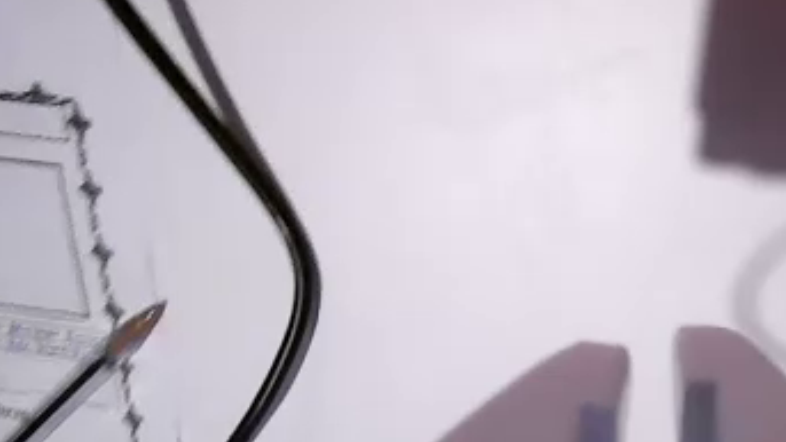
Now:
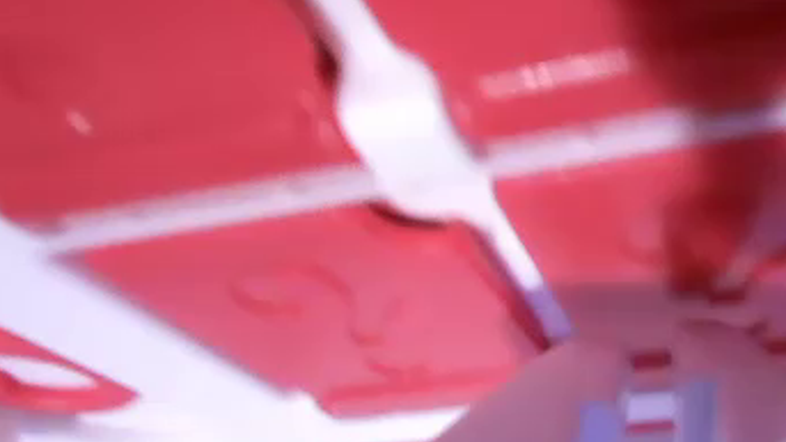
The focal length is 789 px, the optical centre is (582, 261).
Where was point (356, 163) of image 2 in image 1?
out of view
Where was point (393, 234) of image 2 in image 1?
out of view
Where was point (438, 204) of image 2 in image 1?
out of view
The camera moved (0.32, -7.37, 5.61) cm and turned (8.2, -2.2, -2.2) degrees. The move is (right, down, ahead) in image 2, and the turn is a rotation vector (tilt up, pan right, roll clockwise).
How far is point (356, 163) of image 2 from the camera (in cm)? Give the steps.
Match in image 1: out of view, so can't triangulate
Estimated depth ≈ 4.9 cm
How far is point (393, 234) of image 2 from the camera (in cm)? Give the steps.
Match in image 1: out of view, so can't triangulate
Estimated depth ≈ 5.6 cm
